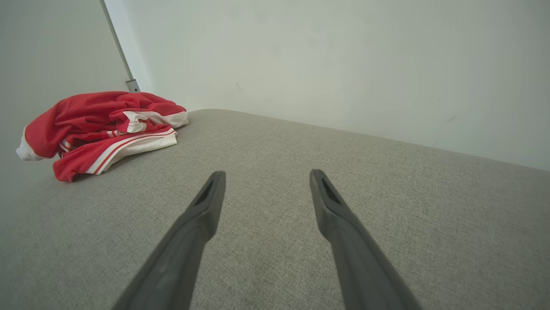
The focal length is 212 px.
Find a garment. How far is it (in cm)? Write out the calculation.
Location: (104, 129)
Edges: (86, 93), (114, 163)
Apparent size = √((114 - 86)² + (163 - 93)²) = 75 px
Physical size ≈ 11.9 cm
Depth = focal length × physical size / apparent size = 212 × 11.9 / 75 = 33.6 cm
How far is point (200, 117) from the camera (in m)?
0.499
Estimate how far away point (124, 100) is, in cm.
36.2
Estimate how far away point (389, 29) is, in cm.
39.8
